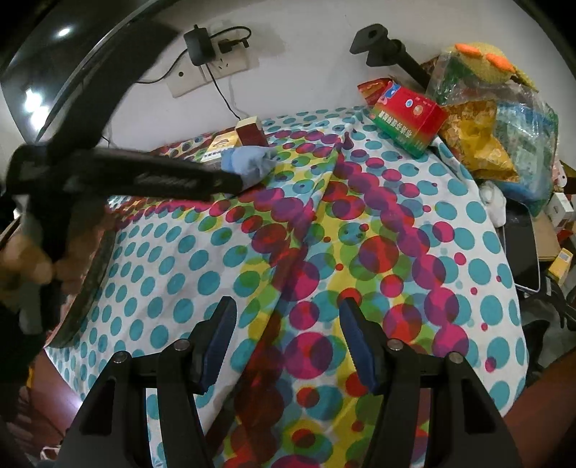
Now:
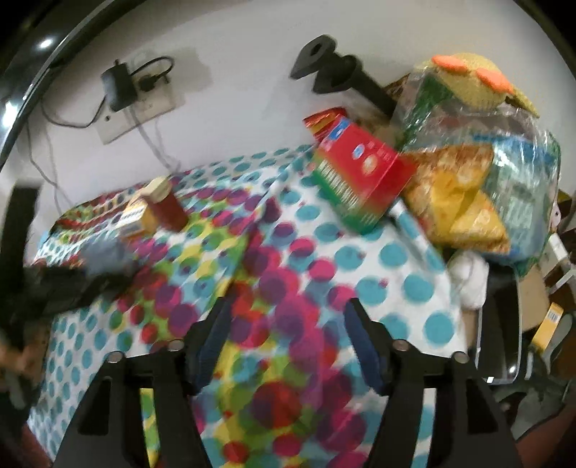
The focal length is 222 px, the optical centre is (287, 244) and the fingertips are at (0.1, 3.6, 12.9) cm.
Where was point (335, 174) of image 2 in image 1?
[392, 119]
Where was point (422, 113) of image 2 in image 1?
[449, 85]
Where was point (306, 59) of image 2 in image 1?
[364, 41]
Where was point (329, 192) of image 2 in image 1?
[389, 130]
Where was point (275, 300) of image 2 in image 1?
[363, 190]
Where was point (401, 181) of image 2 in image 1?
[439, 122]
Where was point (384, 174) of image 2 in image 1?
[428, 115]
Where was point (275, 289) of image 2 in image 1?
[362, 184]
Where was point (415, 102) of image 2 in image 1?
[443, 77]
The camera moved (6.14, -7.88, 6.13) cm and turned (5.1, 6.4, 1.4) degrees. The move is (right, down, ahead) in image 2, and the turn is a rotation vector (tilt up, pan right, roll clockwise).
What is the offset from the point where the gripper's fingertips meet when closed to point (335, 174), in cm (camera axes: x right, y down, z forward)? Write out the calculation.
Same point in image 1: (392, 119)
Lens distortion: too large to triangulate
Depth ≈ 19.6 cm
Right of the camera ≈ 4.5 cm
Down from the camera ≈ -6.5 cm
From the fingertips = (right, down, depth) − fingertips = (4.5, -6.5, 19.6) − (0.1, 3.6, 12.9) = (4.4, -10.1, 6.7) cm
Between the fingers? no
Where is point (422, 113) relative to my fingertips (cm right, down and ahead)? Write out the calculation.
Same point in image 1: (449, 85)
Lens distortion: too large to triangulate
Depth ≈ 19.1 cm
Right of the camera ≈ 15.8 cm
Down from the camera ≈ -15.4 cm
From the fingertips = (right, down, depth) − fingertips = (15.8, -15.4, 19.1) − (0.1, 3.6, 12.9) = (15.7, -19.0, 6.2) cm
Between the fingers? no
